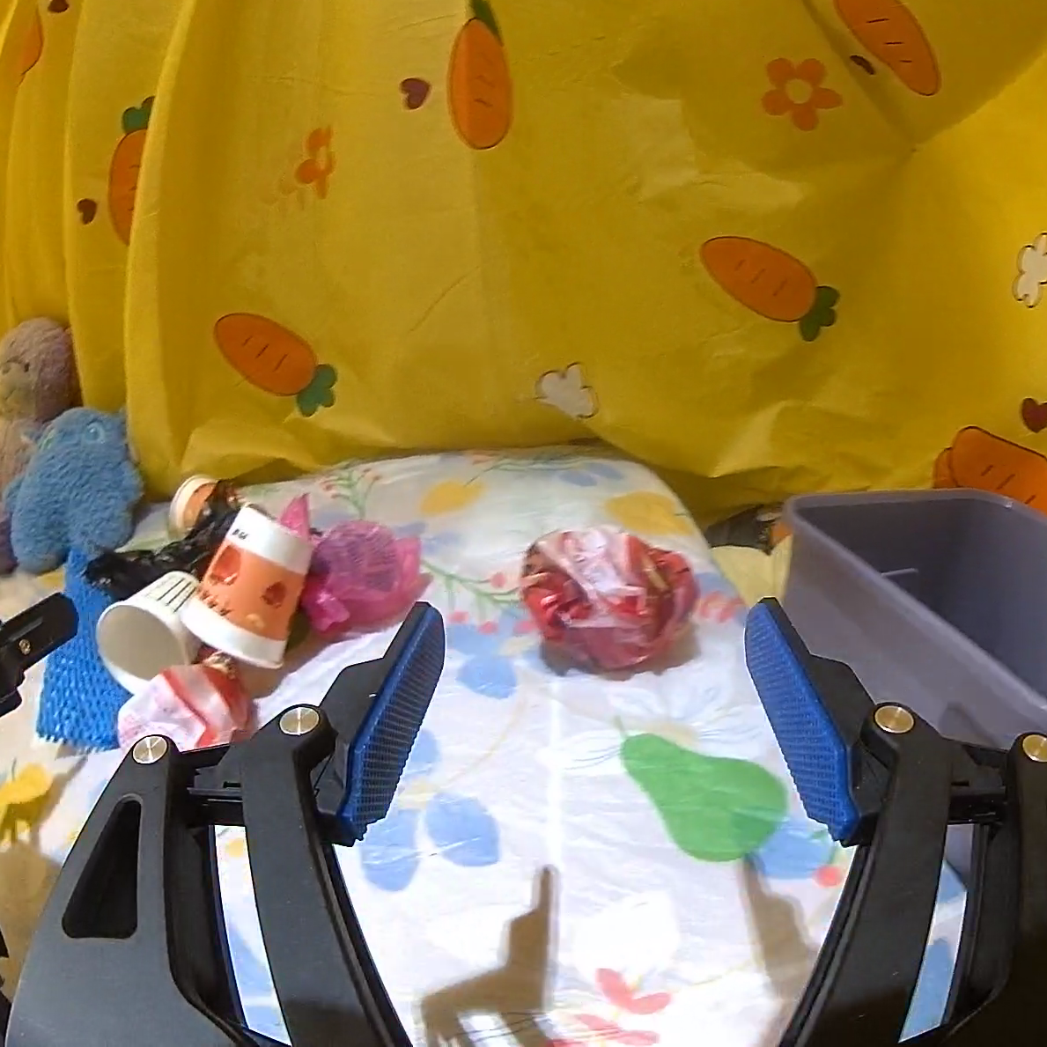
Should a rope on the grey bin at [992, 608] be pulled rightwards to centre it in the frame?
no
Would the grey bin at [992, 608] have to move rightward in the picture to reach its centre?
no
